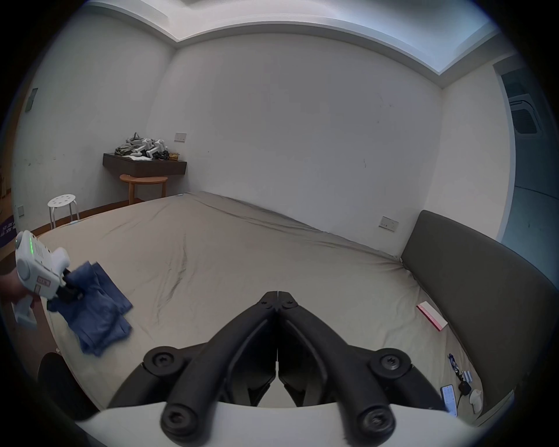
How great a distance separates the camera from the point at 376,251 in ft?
4.098

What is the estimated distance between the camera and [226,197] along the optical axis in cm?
144.7

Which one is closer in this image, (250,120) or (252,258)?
(252,258)

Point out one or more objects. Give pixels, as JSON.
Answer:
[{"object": "white stool", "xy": [62, 202]}, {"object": "pink-and-white box", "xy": [431, 317]}, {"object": "phone", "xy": [449, 399]}, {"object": "dark headboard", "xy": [483, 287]}]

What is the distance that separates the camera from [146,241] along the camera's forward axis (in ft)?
1.773

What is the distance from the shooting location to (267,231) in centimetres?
102.2

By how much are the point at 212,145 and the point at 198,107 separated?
1.619 ft

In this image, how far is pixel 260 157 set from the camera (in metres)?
1.308

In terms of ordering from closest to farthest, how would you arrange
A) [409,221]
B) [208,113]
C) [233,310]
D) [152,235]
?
1. [233,310]
2. [152,235]
3. [409,221]
4. [208,113]

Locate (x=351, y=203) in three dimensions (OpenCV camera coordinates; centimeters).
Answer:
(58.6, -16.6, 125.5)

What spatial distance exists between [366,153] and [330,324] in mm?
1231

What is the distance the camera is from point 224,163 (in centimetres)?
138.4

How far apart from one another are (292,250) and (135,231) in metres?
0.801

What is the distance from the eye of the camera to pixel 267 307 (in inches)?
3.44

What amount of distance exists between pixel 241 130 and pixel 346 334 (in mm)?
1545

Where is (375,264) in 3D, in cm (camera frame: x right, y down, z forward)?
(65.5, 28.1, 99.1)

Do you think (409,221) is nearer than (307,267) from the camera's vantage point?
No

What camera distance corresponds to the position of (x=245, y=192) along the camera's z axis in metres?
1.416
